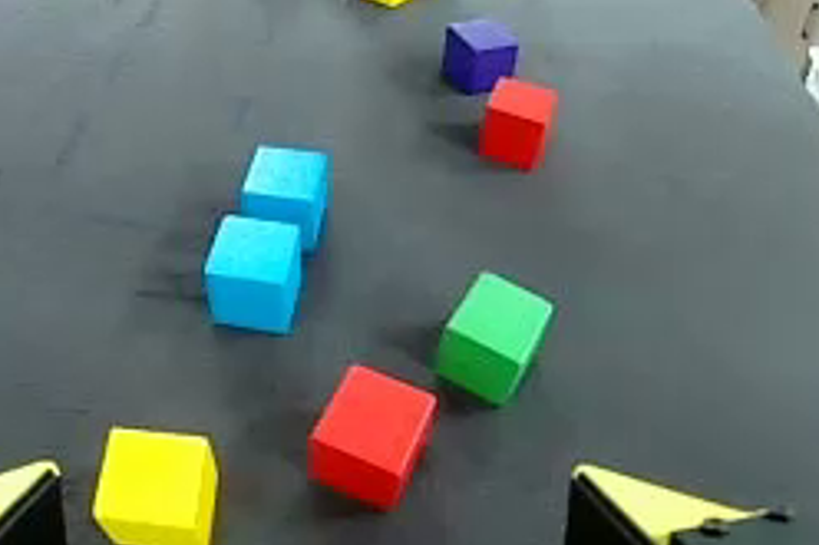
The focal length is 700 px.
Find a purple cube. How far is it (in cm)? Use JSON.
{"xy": [473, 44], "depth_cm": 36.3}
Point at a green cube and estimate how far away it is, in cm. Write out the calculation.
Pixel: (497, 325)
Edges: (467, 387), (517, 287)
Size in pixels = sqrt((517 - 467)**2 + (387 - 287)**2) = 112 px
Real size ~ 4.0 cm
Distance from the camera = focal length * real size / size in pixels = 700 * 4.0 / 112 = 25.0 cm
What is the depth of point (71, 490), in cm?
21.5
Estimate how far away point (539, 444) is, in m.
0.229
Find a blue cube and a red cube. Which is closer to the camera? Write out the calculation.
Blue cube: pixel (255, 259), depth ~ 25.3 cm
Red cube: pixel (371, 431), depth ~ 20.5 cm
Compare the depths: 20.5 < 25.3
Closer: red cube
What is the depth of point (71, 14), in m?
0.452
